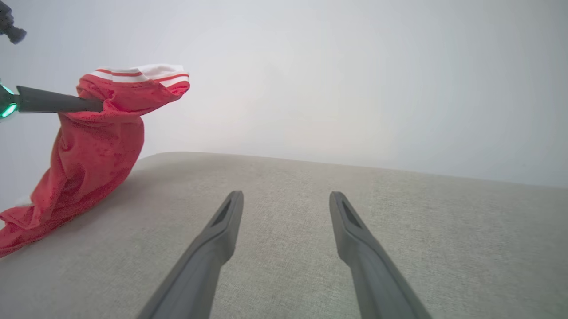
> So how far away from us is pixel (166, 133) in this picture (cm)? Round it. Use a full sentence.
The depth of pixel (166, 133) is 73 centimetres.
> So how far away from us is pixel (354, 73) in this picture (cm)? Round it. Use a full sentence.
The depth of pixel (354, 73) is 45 centimetres.
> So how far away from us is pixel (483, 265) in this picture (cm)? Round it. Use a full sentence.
The depth of pixel (483, 265) is 19 centimetres.
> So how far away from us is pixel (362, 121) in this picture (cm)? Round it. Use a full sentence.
The depth of pixel (362, 121) is 49 centimetres.
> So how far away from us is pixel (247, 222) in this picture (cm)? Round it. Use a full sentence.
The depth of pixel (247, 222) is 27 centimetres.
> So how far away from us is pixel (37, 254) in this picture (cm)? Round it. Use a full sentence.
The depth of pixel (37, 254) is 29 centimetres.
